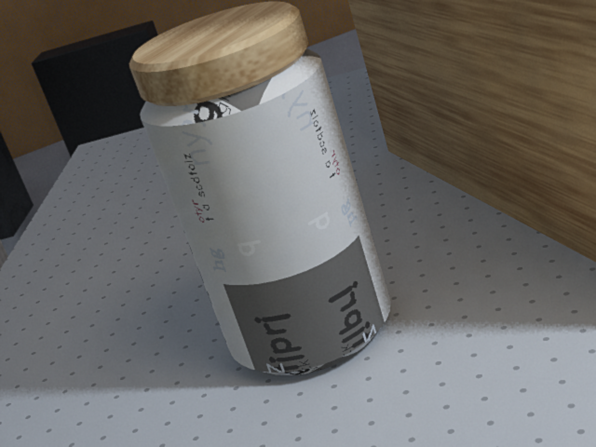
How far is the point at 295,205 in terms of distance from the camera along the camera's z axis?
1.064ft

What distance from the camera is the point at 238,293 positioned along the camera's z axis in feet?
1.118

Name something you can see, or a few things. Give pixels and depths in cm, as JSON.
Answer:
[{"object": "jar", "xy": [264, 186], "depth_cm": 31.9}]

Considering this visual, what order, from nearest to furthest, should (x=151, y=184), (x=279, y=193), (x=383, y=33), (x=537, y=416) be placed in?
(x=537, y=416), (x=279, y=193), (x=383, y=33), (x=151, y=184)

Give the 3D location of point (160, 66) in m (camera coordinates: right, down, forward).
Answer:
(-0.044, -0.050, 0.309)

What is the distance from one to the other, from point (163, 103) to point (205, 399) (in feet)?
0.377

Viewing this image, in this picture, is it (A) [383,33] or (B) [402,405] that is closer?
(B) [402,405]

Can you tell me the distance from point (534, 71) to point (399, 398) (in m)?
0.129

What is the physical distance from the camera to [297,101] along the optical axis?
316mm

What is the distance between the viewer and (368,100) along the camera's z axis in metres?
0.609

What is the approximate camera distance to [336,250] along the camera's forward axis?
33.7 centimetres

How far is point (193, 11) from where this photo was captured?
153.08 inches

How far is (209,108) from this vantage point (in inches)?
12.20

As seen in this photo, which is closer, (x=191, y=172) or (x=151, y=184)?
(x=191, y=172)

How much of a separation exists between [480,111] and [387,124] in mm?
108

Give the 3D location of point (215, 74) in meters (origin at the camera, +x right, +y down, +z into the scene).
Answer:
(-0.026, -0.047, 0.305)

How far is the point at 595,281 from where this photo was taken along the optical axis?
0.357 metres

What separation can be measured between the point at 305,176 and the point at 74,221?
279 mm
